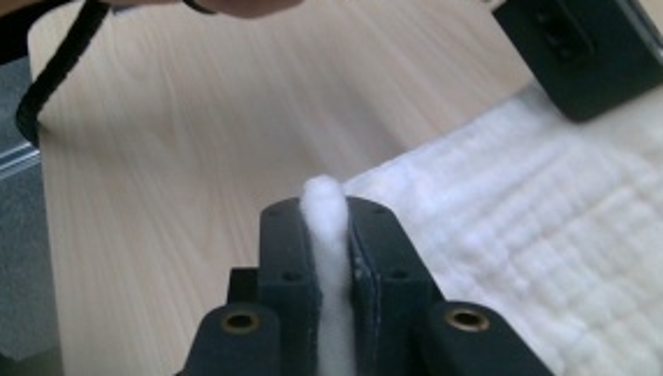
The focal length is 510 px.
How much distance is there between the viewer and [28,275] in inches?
38.38

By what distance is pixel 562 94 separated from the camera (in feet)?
0.415

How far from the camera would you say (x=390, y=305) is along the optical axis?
0.073 meters

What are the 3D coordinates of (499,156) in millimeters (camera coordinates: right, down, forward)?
(43, -8, 137)

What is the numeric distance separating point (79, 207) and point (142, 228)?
3.9 cm

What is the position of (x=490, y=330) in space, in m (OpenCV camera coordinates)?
(0.020, 0.018, 0.066)

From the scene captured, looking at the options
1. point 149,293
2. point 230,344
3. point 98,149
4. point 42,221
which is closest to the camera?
point 230,344

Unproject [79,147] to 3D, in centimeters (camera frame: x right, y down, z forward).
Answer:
(-13.8, -2.2, 26.5)

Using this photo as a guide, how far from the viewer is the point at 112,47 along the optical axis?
1.030 feet

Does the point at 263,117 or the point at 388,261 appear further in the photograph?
the point at 263,117

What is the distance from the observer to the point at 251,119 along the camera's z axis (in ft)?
0.867

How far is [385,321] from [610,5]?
101 mm

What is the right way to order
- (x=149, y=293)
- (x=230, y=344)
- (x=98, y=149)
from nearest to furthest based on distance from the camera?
(x=230, y=344) < (x=149, y=293) < (x=98, y=149)

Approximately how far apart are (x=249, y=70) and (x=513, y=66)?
13.9 cm

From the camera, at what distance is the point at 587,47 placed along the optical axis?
5.25 inches

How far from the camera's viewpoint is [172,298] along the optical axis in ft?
0.680

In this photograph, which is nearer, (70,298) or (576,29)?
(576,29)

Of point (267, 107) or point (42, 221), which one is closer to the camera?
point (267, 107)

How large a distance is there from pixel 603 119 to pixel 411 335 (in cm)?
9.1

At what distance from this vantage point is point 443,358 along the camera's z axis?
0.062 metres

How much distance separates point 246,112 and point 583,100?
0.581 feet

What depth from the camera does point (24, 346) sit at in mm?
883

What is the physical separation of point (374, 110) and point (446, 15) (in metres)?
0.081
